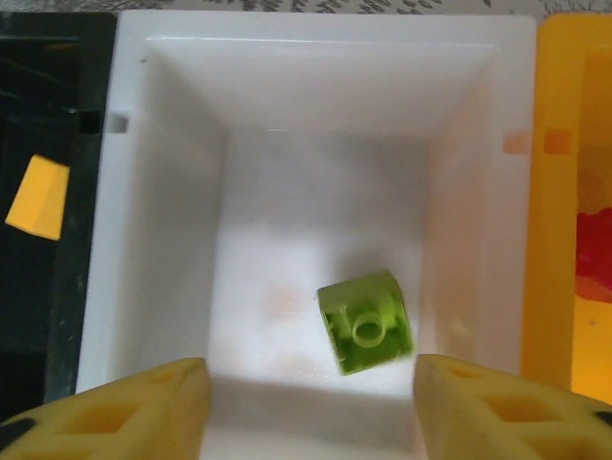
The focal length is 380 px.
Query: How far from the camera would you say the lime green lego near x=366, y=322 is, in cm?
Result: It's about 14.4 cm away.
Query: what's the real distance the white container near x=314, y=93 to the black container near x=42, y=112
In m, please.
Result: ~0.143 m
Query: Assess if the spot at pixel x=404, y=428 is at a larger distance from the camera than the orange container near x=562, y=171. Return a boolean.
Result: True
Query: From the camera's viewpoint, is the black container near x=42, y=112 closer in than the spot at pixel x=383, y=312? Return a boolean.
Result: False
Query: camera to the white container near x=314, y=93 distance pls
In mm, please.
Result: About 145 mm.
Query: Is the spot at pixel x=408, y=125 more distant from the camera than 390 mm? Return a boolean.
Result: False
